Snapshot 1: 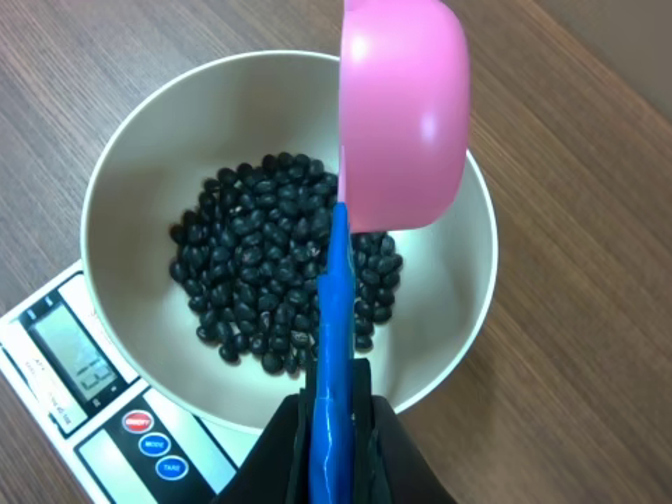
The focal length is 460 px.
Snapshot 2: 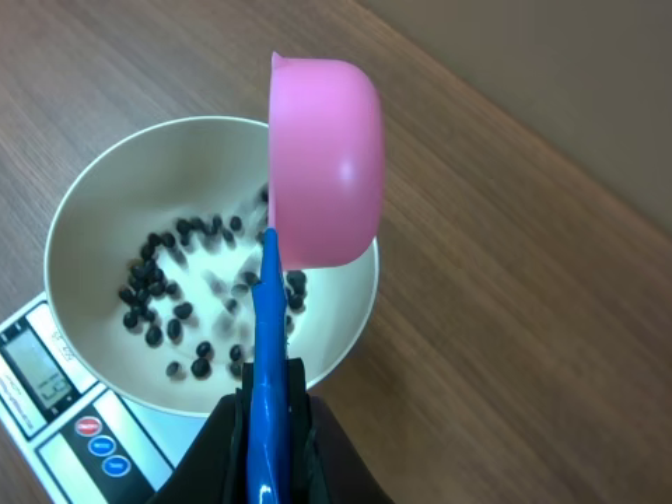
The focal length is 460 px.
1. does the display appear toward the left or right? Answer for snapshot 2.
left
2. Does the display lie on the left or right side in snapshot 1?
left
